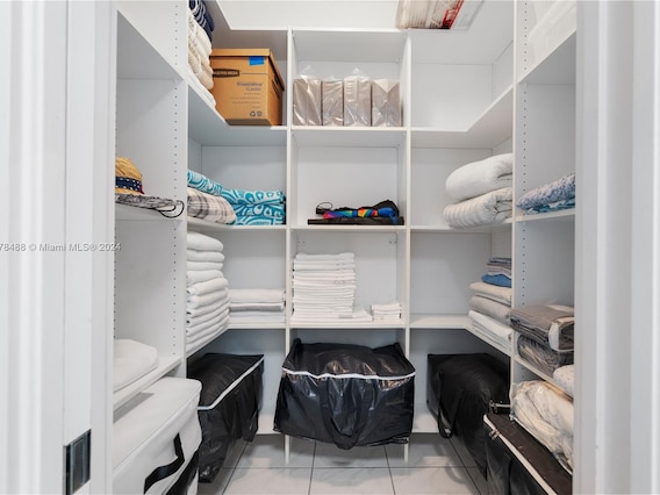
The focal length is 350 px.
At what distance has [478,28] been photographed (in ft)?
5.64

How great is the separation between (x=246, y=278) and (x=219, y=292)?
529 millimetres

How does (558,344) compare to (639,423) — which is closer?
(639,423)

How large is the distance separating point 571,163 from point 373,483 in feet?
5.28

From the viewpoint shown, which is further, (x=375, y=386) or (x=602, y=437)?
(x=375, y=386)

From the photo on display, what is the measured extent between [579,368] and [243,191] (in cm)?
174

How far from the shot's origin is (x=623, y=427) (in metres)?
0.40

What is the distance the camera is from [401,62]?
194 centimetres

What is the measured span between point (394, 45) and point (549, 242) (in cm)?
132

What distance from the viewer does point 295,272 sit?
189cm

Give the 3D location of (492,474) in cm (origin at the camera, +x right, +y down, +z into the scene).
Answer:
(56, 78, 117)

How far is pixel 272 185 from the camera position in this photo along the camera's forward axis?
83.8 inches

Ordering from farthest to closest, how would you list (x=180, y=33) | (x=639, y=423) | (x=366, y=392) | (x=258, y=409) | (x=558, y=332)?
(x=258, y=409), (x=366, y=392), (x=180, y=33), (x=558, y=332), (x=639, y=423)

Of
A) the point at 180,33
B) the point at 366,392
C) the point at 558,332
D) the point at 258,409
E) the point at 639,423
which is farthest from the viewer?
the point at 258,409

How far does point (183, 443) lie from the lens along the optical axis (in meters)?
1.03

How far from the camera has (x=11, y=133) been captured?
1.29ft

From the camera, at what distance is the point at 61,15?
436 mm

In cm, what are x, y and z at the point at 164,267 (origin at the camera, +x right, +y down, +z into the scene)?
(-59, 7, 127)

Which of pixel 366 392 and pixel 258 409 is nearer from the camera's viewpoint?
pixel 366 392

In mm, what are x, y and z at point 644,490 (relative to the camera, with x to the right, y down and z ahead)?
(341, 264, 364)

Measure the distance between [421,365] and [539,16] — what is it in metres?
1.80

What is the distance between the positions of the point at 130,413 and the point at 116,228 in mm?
634

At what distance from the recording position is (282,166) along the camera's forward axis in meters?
2.13
